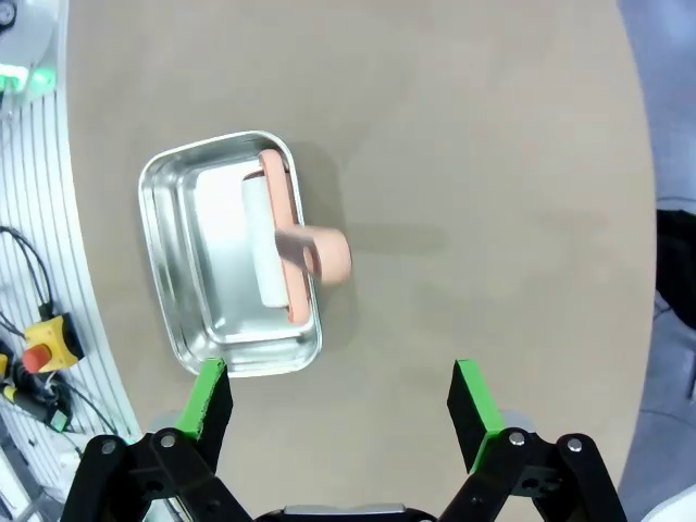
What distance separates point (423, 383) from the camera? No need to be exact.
14 inches.
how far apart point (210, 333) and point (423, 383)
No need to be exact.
8 inches.
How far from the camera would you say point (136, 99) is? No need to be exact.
12 inches.
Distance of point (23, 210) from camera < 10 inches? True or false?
False.
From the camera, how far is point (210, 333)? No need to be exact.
14 inches.
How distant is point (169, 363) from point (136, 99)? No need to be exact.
10 inches.
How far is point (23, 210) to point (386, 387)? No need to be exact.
24 inches.
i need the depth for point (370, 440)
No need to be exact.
15 inches.
